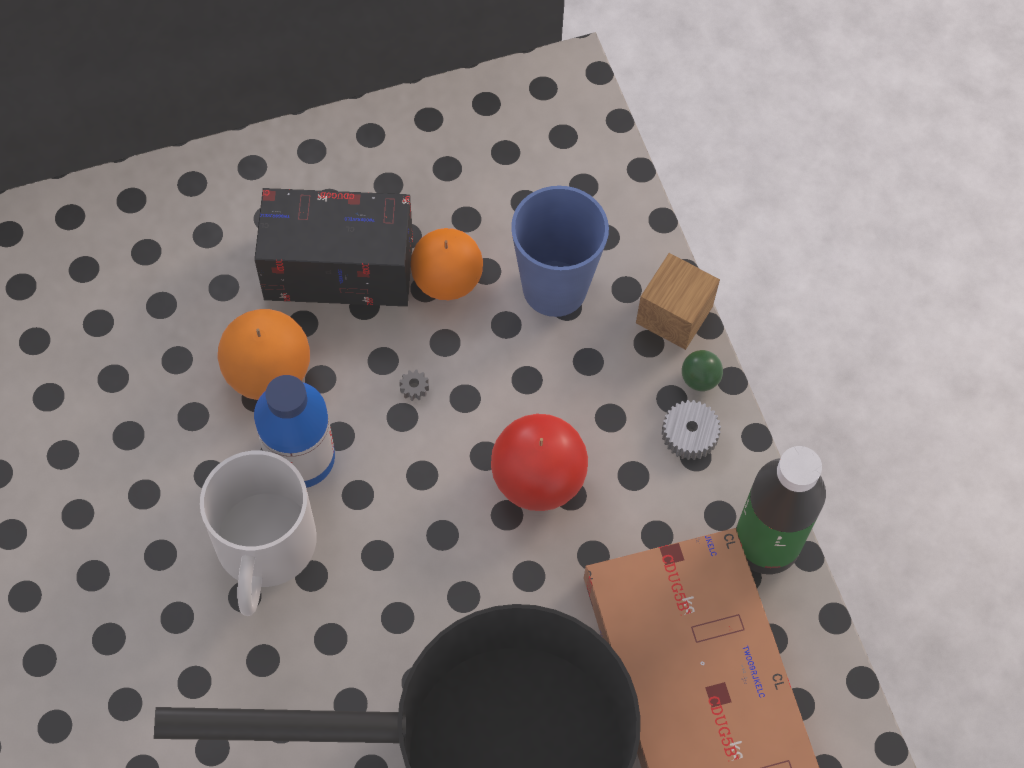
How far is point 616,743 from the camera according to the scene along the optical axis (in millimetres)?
1300

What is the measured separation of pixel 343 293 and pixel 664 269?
10.46 inches

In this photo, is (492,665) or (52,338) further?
(52,338)

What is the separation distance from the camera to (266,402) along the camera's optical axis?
1305 millimetres

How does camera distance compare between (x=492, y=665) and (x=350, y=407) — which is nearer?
(x=492, y=665)

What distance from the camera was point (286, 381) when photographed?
1.292 meters

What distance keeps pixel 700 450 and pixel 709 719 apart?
222 millimetres

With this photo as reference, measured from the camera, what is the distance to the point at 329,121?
1.535 metres

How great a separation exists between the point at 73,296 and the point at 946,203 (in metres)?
1.436

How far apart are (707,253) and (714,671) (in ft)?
3.986

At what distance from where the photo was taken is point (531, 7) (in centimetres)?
169.4

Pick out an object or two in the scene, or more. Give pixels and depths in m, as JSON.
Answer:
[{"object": "cube", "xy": [677, 301], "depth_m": 1.411}, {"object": "ball", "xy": [702, 370], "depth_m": 1.402}]

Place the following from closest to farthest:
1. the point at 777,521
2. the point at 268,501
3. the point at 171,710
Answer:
the point at 171,710
the point at 777,521
the point at 268,501

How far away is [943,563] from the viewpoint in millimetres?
2251

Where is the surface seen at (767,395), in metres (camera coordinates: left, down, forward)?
(-0.345, 0.016, 2.348)

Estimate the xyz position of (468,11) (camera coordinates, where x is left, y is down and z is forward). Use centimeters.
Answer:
(4.2, -35.7, 166.6)

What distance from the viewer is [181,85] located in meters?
1.621

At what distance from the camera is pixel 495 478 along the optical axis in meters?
1.352
